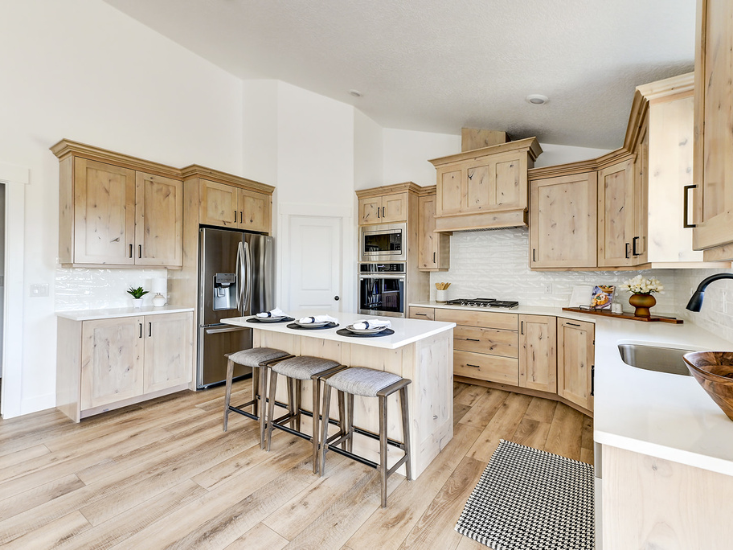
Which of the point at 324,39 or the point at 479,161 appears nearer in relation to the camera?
the point at 324,39

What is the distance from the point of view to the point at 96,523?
1.78 metres

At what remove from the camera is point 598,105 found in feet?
9.43

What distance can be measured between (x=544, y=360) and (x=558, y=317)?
0.44 meters

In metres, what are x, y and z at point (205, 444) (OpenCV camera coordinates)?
(-1.16, 1.22, 2.55)

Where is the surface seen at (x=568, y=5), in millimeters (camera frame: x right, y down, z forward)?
(1180, -1568, 1951)

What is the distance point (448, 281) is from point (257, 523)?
338cm

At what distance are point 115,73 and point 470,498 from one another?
4.92 m

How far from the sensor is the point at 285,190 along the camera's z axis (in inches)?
174

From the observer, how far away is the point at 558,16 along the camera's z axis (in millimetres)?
2050

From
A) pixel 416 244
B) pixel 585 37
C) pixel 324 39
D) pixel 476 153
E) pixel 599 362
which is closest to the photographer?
pixel 599 362

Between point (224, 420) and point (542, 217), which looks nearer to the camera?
point (224, 420)

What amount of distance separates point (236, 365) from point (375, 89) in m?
3.44

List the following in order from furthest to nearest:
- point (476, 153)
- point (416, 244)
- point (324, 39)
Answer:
1. point (416, 244)
2. point (476, 153)
3. point (324, 39)

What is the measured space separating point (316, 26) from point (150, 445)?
140 inches

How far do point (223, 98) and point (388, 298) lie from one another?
3.37 m

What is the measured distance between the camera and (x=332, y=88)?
4.09m

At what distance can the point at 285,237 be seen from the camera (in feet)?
14.4

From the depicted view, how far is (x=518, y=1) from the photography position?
204cm

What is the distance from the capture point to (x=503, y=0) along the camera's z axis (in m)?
2.07

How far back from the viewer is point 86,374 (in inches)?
118

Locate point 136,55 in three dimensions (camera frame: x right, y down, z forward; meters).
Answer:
(-2.47, -2.36, 3.83)

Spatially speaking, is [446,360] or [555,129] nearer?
[446,360]
